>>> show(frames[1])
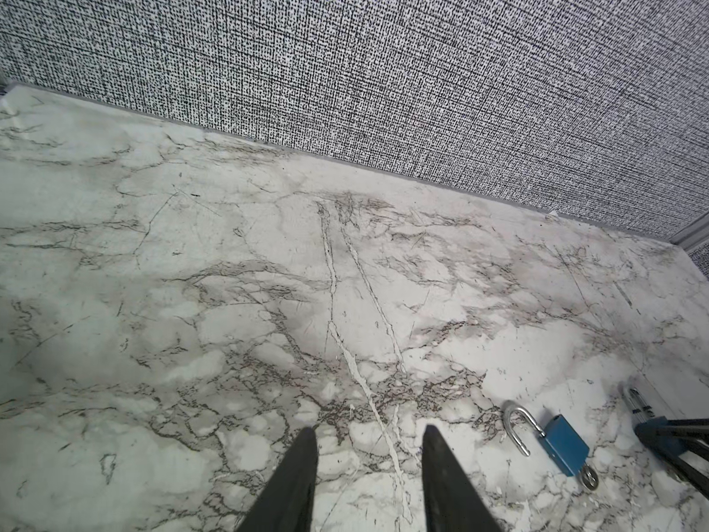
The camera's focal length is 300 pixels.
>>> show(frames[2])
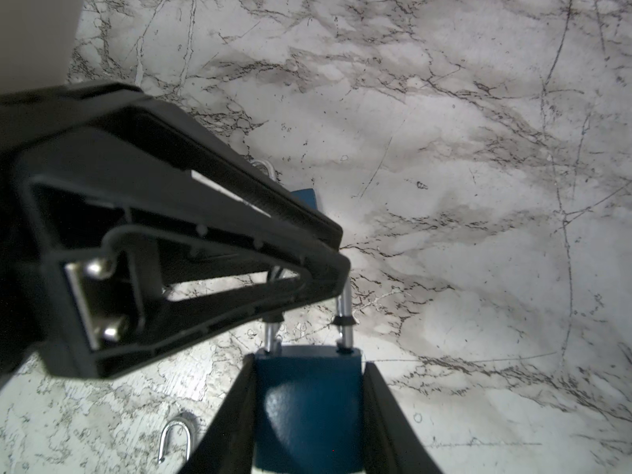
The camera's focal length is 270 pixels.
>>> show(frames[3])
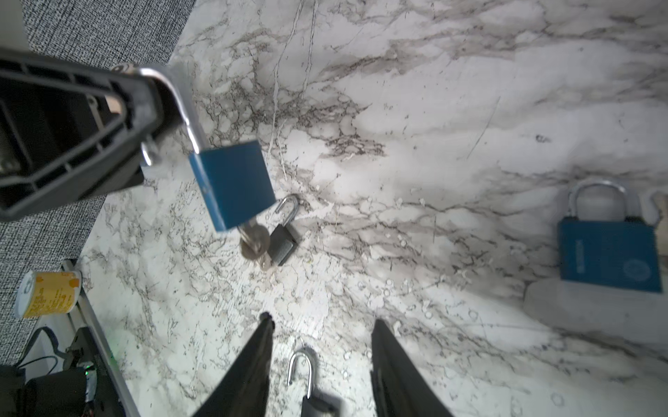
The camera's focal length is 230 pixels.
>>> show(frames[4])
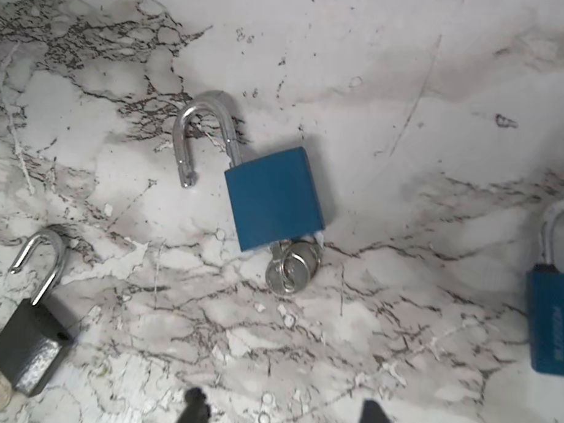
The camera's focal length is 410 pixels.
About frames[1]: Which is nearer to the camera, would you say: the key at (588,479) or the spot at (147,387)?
the spot at (147,387)
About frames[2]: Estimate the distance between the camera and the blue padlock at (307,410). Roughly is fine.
approximately 9 centimeters
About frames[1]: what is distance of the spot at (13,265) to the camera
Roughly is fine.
approximately 24 centimeters
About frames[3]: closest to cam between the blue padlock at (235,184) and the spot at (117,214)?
the blue padlock at (235,184)
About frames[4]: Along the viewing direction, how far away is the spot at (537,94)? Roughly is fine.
approximately 17 centimeters
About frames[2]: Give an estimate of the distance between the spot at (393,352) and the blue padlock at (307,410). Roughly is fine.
approximately 12 centimeters
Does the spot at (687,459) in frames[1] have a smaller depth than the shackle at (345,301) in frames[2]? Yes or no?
no
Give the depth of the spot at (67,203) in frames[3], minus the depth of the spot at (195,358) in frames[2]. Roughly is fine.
-9 centimeters
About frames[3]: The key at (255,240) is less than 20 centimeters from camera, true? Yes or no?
yes
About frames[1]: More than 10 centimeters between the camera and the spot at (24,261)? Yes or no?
yes
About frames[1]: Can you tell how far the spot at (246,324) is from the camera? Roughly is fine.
approximately 26 centimeters
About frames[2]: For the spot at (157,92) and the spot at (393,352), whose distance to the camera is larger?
the spot at (157,92)
